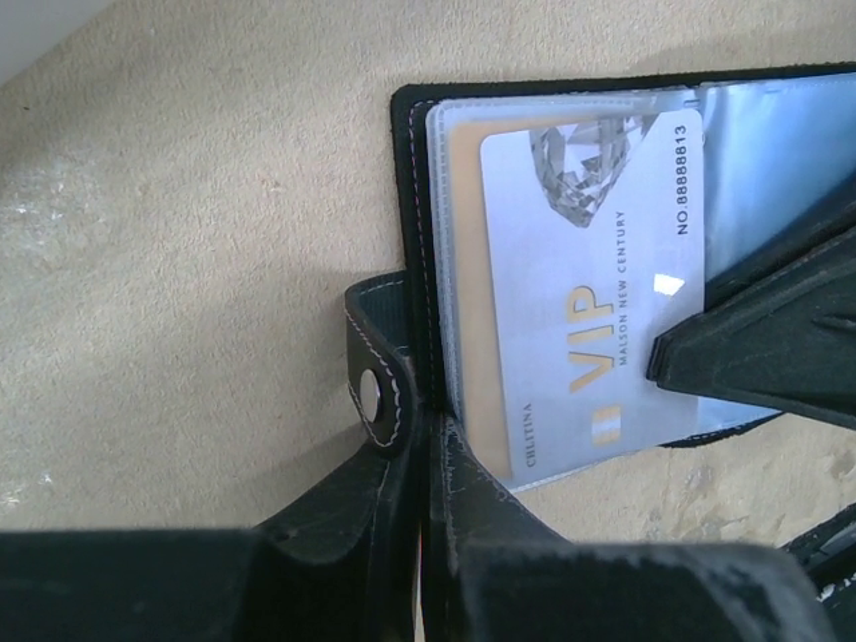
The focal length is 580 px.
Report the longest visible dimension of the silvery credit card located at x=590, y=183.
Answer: 85 millimeters.
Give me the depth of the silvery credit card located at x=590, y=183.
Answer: 127 millimeters.
